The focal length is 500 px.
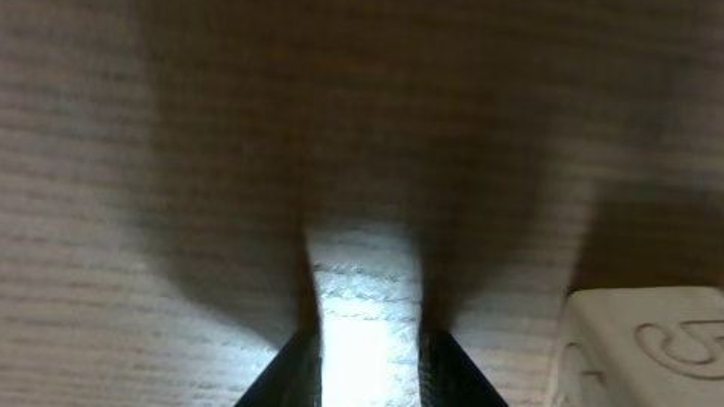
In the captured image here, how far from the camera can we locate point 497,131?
0.08 metres

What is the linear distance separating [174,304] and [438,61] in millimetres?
63

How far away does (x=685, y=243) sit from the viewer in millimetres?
90

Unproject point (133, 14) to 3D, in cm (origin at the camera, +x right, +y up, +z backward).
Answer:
(-3.2, 2.7, -6.8)

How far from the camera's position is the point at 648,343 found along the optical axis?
8.0 centimetres

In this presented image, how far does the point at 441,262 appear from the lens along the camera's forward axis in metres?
0.09

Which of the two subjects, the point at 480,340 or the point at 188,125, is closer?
the point at 188,125

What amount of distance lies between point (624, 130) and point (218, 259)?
0.234 feet

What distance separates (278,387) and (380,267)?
1.10 inches

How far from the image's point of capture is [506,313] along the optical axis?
0.312 ft

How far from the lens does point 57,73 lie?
0.07 meters

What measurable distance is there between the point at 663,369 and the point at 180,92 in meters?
0.08

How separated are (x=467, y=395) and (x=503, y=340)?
33 mm

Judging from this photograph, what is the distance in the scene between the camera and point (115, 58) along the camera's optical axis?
7.1cm

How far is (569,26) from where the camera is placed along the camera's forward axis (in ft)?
0.23

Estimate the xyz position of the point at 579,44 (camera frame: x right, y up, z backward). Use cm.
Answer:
(3.3, 2.4, -7.3)

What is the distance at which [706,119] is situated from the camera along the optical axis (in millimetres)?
79

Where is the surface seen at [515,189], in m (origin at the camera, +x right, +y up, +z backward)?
(0.026, 0.002, -0.083)

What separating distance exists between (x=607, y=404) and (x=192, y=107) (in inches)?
3.12

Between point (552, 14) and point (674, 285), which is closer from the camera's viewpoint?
point (552, 14)
